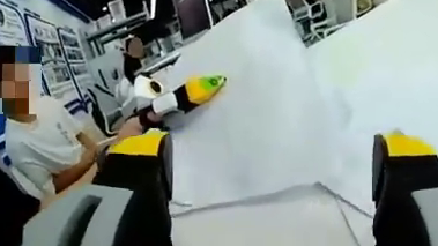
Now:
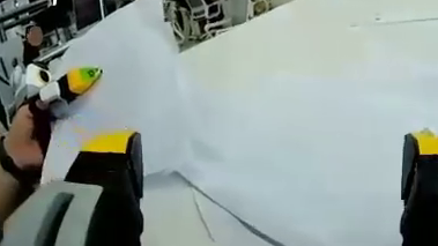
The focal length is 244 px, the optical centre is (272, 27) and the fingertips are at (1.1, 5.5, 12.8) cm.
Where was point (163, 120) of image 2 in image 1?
[301, 127]
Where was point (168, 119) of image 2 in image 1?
[306, 126]
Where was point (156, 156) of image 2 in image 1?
[298, 167]
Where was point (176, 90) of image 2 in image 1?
[316, 93]
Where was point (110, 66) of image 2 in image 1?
[232, 73]
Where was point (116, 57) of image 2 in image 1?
[239, 62]
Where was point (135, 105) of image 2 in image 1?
[266, 113]
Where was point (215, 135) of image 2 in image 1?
[358, 139]
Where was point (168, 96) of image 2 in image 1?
[303, 100]
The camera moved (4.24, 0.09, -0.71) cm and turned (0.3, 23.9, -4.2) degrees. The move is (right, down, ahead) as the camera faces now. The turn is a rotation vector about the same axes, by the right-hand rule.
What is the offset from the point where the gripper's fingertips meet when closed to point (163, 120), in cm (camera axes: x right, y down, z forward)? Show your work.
In image 1: (301, 127)
Lens distortion: too large to triangulate
Estimated depth ≈ 20.9 cm
Right of the camera ≈ -10.6 cm
Down from the camera ≈ 9.1 cm
Offset = (right, down, depth) − fingertips = (-10.6, 9.1, 20.9) − (1.1, 5.5, 12.8) = (-11.7, 3.6, 8.1) cm
Would the fingertips close on that exact spot? no
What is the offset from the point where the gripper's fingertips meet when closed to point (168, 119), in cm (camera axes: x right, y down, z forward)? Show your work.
In image 1: (306, 126)
Lens distortion: too large to triangulate
Estimated depth ≈ 21.0 cm
Right of the camera ≈ -10.1 cm
Down from the camera ≈ 9.0 cm
Offset = (right, down, depth) − fingertips = (-10.1, 9.0, 21.0) − (1.1, 5.5, 12.8) = (-11.2, 3.5, 8.2) cm
Would the fingertips close on that exact spot? no
